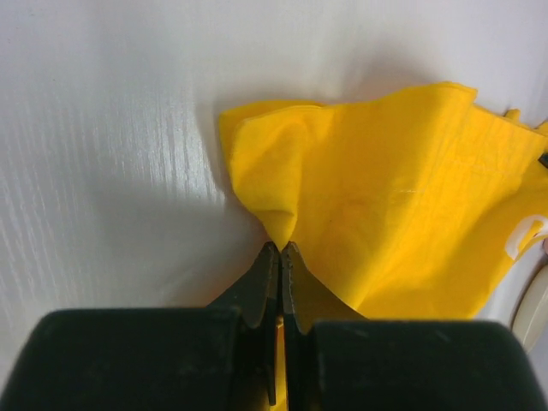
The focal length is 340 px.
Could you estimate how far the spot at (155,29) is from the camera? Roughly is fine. 101 millimetres
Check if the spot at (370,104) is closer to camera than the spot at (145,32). no
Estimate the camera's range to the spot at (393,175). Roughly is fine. 169 millimetres
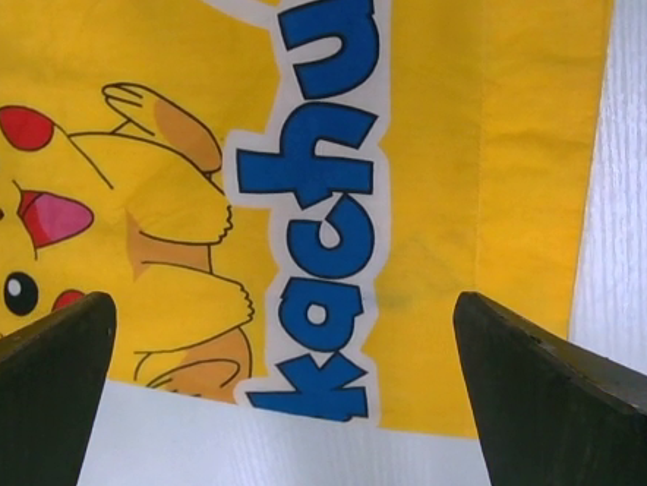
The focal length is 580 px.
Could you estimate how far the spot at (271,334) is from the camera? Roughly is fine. 327 millimetres
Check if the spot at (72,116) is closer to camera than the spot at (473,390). no
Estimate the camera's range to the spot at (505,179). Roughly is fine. 262 millimetres
